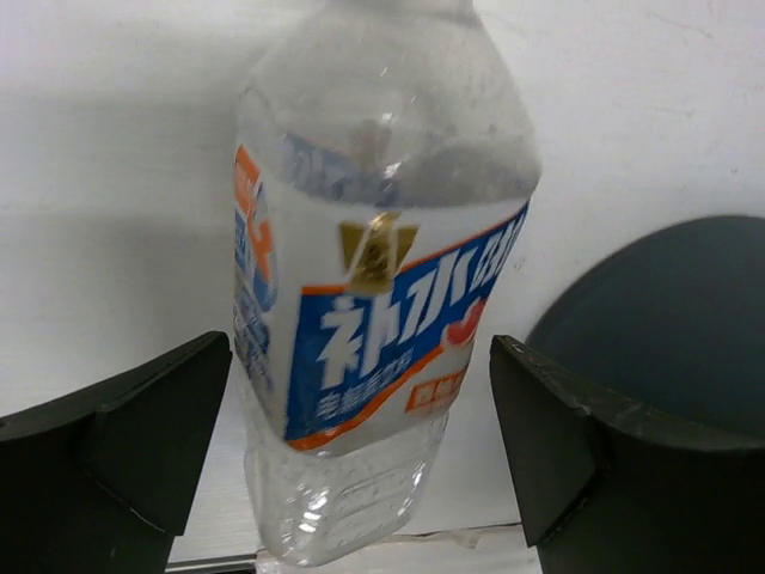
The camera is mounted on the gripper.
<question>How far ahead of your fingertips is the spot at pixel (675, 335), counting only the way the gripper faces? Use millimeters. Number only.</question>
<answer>7</answer>
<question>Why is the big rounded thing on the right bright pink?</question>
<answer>It isn't pink; it's dark grey.</answer>
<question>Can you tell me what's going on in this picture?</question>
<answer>A clear plastic drink bottle with a Chinese-language label sits between two dark gripper fingers against a pale surface, with a dark rounded object to the right.</answer>
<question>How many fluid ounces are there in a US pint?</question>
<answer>16 fluid ounces</answer>
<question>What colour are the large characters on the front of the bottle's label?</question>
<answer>White</answer>
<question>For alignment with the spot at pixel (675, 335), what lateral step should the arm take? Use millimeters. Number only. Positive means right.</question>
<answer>108</answer>
